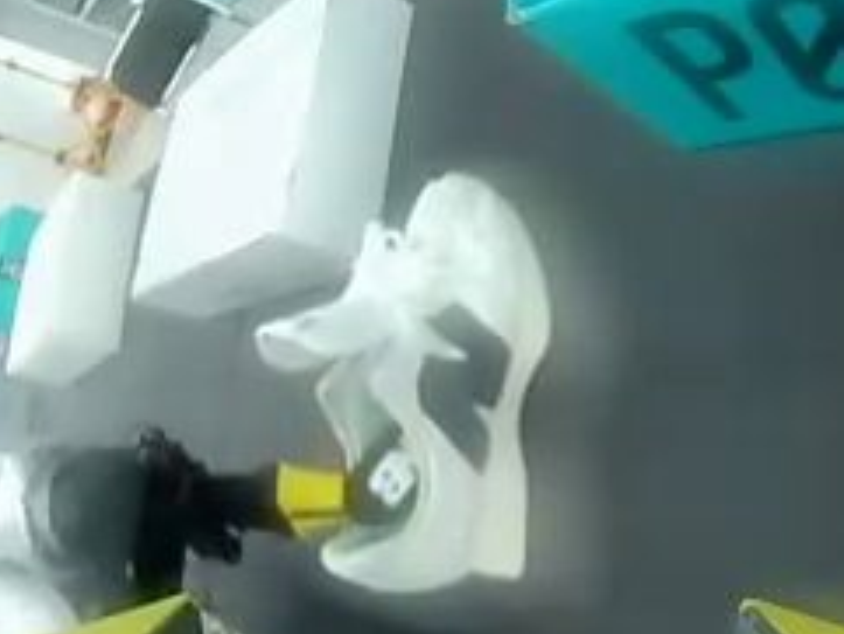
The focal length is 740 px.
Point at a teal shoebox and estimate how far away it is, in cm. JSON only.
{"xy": [768, 19], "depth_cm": 28.9}
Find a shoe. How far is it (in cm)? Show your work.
Pixel: (425, 352)
Edges: (375, 228), (480, 573)
Size in the image = sqrt((480 - 375)^2 + (573 - 228)^2) = 361 px
True size ≈ 24.0 cm
Depth = focal length * true size / size in the image = 740 * 24.0 / 361 = 49.2 cm
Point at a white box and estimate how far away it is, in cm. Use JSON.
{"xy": [278, 145], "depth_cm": 62.3}
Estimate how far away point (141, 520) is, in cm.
40.4
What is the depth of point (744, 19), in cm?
29.5
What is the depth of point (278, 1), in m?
2.973
